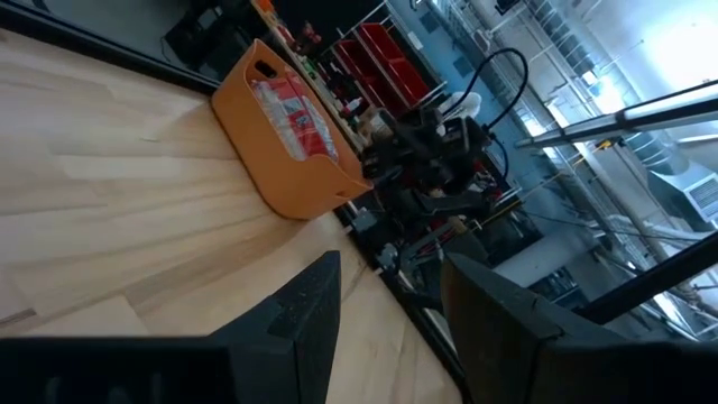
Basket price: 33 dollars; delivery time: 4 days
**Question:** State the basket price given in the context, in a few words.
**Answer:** 33 dollars

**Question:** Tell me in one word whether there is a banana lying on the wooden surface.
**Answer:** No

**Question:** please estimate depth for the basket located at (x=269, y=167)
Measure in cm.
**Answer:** 52

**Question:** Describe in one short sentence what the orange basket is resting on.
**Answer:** The orange basket is on the light wooden surface.

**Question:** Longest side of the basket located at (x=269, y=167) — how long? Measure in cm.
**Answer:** 27

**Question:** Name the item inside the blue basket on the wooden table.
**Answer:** The basket is orange, holding a red and white package.

